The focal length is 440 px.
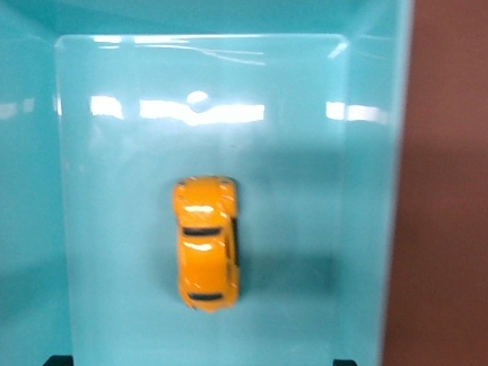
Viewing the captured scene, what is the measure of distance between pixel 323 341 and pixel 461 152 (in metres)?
0.185

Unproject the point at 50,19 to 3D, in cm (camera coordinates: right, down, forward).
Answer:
(-13.2, -11.1, 30.3)

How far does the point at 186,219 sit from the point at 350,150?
13.0cm

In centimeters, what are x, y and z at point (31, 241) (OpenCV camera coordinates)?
(-15.4, 4.2, 30.8)

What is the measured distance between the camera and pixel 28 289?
0.304m

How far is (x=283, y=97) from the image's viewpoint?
1.107 feet

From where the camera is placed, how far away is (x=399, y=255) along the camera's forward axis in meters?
0.348

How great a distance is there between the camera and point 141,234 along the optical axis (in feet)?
1.156

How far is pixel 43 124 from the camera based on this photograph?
12.77 inches

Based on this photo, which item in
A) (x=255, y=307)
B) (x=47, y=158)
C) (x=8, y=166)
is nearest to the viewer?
(x=8, y=166)

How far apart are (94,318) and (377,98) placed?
28.1cm

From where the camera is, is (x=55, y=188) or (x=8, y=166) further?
(x=55, y=188)

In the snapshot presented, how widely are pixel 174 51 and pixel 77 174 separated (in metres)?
0.123

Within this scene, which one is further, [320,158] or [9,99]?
[320,158]

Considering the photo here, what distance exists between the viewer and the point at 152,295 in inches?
14.07

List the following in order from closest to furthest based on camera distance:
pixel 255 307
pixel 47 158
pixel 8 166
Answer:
1. pixel 8 166
2. pixel 47 158
3. pixel 255 307

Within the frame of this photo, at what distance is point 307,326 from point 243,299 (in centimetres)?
5.8

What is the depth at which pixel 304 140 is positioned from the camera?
1.117 feet

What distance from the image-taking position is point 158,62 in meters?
0.337

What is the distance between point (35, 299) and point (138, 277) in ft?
0.263

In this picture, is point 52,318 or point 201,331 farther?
point 201,331

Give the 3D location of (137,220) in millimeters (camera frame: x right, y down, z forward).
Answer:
(-87, 31, 351)

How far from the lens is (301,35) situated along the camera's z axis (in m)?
0.332
